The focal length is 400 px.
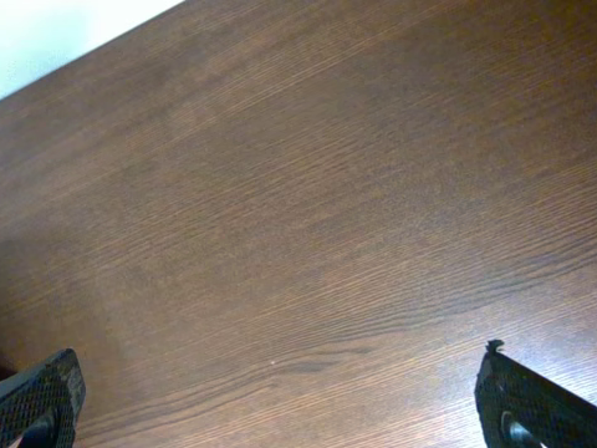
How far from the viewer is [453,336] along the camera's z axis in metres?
0.379

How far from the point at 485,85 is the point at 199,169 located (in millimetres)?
298

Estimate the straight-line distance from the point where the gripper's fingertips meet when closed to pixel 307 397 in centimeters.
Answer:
32.6

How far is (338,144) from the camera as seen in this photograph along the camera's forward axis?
0.410 m

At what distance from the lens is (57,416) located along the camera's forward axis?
8.2cm

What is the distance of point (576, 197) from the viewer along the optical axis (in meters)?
0.376

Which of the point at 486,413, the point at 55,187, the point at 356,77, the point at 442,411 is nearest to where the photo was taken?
the point at 486,413

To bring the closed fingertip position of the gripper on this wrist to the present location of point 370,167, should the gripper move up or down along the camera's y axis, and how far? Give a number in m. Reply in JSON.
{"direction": "up", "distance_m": 0.091}

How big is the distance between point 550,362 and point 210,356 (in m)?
0.316

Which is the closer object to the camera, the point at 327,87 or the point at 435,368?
the point at 435,368

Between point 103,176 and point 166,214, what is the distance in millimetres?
89

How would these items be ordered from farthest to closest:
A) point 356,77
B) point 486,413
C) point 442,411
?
point 356,77 → point 442,411 → point 486,413

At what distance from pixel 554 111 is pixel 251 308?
0.345 meters

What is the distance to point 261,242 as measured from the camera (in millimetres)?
411

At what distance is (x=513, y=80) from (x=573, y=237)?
6.19 inches

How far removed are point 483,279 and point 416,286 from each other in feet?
0.199

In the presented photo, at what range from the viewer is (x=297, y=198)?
410mm

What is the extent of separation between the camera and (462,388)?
0.374 metres

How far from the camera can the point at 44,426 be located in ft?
0.258

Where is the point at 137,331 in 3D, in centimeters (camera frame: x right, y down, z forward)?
(-17.1, 11.4, 42.1)

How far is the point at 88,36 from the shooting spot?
440 mm

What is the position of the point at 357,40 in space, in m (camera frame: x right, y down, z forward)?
(0.061, -0.189, 0.417)

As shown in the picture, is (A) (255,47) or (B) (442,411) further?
(A) (255,47)

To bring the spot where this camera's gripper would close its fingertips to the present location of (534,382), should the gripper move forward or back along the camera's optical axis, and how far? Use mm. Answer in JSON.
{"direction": "back", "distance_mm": 17}

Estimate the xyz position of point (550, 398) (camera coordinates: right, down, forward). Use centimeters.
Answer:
(4.4, 3.1, 7.3)

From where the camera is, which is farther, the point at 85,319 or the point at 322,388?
the point at 85,319

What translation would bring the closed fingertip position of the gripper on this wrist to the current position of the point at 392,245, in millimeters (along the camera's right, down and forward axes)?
(94, -14, 299)
